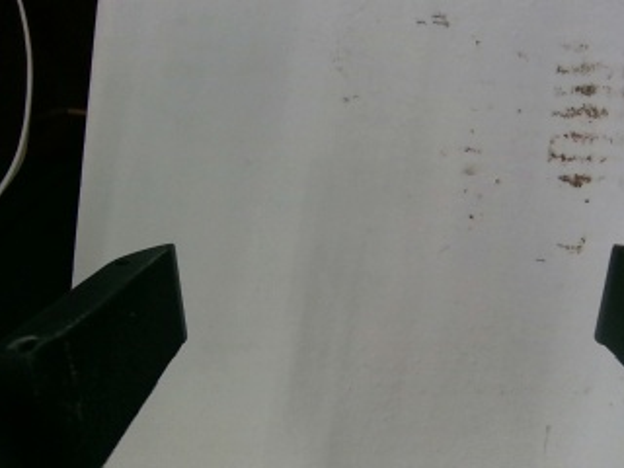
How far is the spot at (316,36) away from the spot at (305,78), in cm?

2.1 cm

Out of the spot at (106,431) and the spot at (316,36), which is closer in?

The spot at (106,431)

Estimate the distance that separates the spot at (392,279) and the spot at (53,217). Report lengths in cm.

18.7 cm

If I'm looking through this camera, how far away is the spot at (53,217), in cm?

24.4 cm

